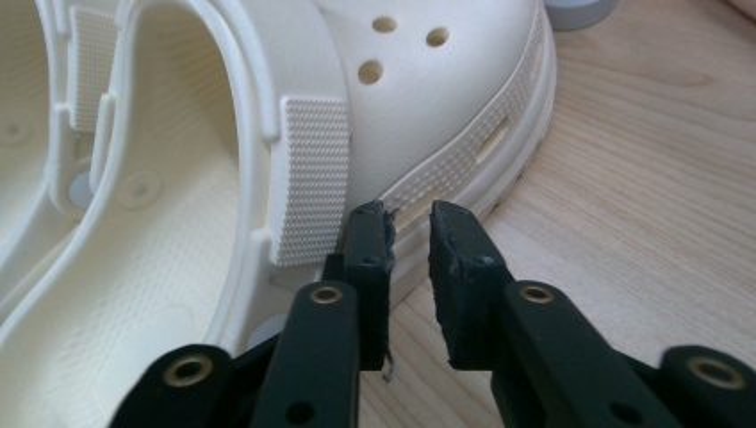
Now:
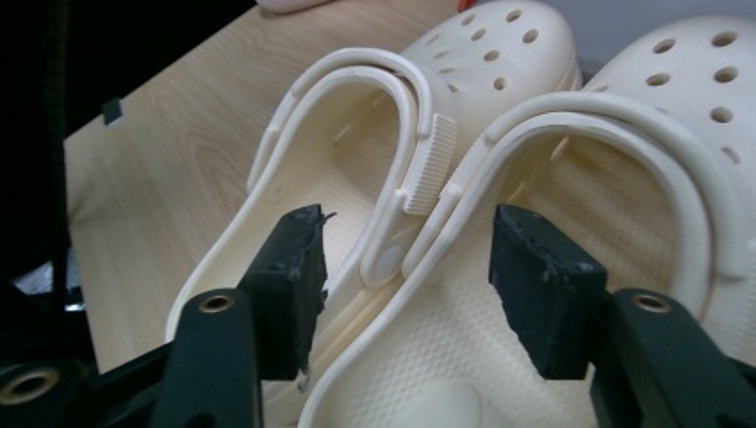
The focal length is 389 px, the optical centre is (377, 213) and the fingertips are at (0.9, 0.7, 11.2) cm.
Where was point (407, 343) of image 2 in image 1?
[124, 275]
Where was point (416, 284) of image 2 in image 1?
[100, 207]
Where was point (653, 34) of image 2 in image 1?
out of view
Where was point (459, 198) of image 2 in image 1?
[113, 106]
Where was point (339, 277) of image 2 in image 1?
[31, 209]
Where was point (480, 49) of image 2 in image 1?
out of view
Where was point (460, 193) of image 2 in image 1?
[114, 98]
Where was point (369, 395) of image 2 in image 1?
[89, 331]
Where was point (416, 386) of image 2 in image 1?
[137, 315]
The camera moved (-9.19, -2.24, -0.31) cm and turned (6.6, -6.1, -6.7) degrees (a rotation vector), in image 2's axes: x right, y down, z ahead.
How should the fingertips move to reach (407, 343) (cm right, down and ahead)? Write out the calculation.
Match in image 1: (124, 275)
Lens distortion: small
With the camera's turn undone = (124, 275) rotated by (-6.6, 6.1, 6.7) degrees = (167, 290)
Shift in x = 167 - 407 = -240 px
Pixels from centre = 167 - 377 = -210 px
Depth = (focal length · move right - pixels from centre · move ahead) / shift = (389 · (-9.19) - (-210) · (-0.31)) / (-240) = (-3574.91 - 65.1) / (-240) = -3640.01 / (-240) = 15.2 cm
Right of the camera = (x - centre x) · depth / focal length = (407 - 377) · 15.2 / 389 = 1.2 cm
Down from the camera = (y - centre y) · depth / focal length = (343 - 213) · 15.2 / 389 = 5.1 cm
Offset = (right, down, depth) - fingertips = (1.2, 5.1, 15.2) - (0.9, 0.7, 11.2) = (0.3, 4.4, 4.0) cm
Between the fingers? no
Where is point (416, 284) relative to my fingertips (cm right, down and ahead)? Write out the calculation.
Match in image 1: (100, 207)
Lens distortion: small
With the camera's turn undone = (100, 207) rotated by (-6.6, 6.1, 6.7) degrees = (158, 223)
Shift in x = 158 - 416 = -258 px
Pixels from centre = 158 - 377 = -219 px
Depth = (focal length · move right - pixels from centre · move ahead) / shift = (389 · (-9.19) - (-219) · (-0.31)) / (-258) = (-3574.91 - 67.89) / (-258) = -3642.8 / (-258) = 14.1 cm
Right of the camera = (x - centre x) · depth / focal length = (416 - 377) · 14.1 / 389 = 1.4 cm
Down from the camera = (y - centre y) · depth / focal length = (284 - 213) · 14.1 / 389 = 2.6 cm
Offset = (right, down, depth) - fingertips = (1.4, 2.6, 14.1) - (0.9, 0.7, 11.2) = (0.5, 1.9, 2.9) cm
Between the fingers? no
